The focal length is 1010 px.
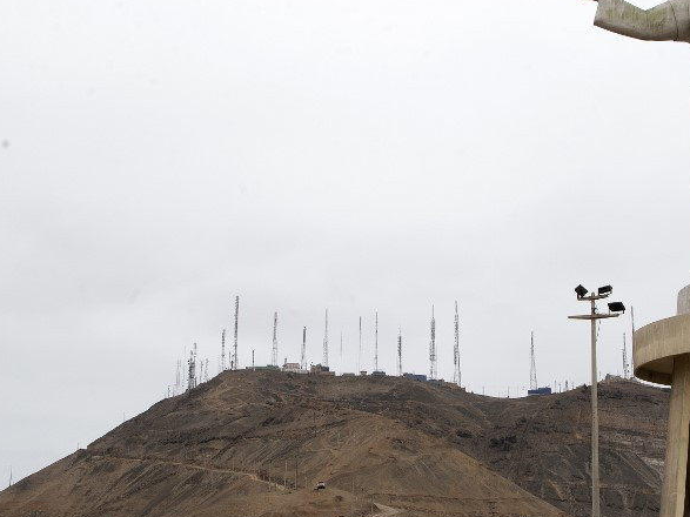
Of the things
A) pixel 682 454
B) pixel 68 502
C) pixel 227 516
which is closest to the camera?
pixel 682 454

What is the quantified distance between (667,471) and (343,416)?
52721 millimetres

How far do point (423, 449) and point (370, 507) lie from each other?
11010 mm

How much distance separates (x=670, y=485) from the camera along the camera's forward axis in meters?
21.6

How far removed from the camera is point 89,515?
66.0 meters

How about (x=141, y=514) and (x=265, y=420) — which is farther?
(x=265, y=420)

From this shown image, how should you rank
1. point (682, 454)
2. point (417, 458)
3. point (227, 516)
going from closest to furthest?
point (682, 454)
point (227, 516)
point (417, 458)

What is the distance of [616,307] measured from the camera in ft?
92.0

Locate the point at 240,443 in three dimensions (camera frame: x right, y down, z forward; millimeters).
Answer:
(-7495, 13399, 74217)

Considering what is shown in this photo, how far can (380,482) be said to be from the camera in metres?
57.1

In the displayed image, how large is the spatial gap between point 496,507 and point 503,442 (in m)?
23.7

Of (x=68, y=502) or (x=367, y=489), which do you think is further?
(x=68, y=502)

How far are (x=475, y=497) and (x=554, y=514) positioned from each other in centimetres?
451

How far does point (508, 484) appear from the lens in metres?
59.2

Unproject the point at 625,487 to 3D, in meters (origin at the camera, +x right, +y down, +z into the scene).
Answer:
(19.16, 15.64, 67.60)

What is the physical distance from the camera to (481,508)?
54717mm

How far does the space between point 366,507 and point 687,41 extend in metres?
34.3

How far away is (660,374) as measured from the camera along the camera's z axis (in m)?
24.7

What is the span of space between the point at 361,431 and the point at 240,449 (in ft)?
32.5

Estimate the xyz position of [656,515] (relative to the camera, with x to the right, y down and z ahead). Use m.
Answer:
(19.78, 16.36, 62.76)

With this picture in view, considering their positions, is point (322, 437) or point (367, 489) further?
point (322, 437)

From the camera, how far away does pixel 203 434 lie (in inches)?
3140

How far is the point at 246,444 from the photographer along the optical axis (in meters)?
73.6
